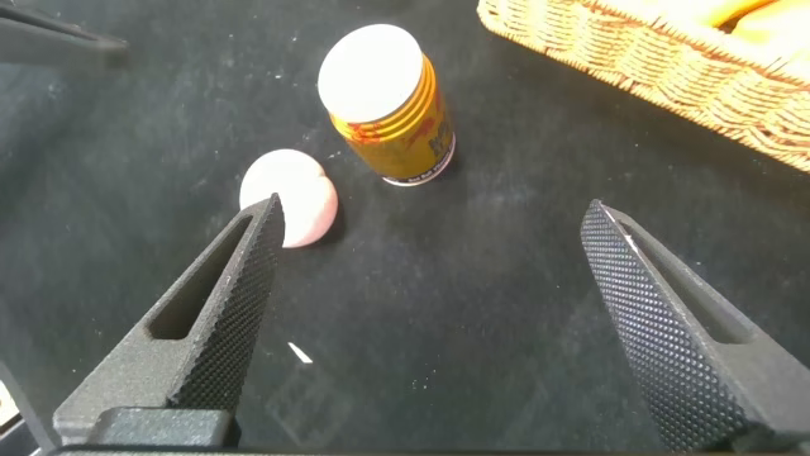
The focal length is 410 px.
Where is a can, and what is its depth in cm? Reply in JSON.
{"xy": [377, 84], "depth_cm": 21.7}
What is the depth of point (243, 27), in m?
0.386
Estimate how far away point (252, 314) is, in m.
0.101
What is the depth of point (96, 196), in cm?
38.6
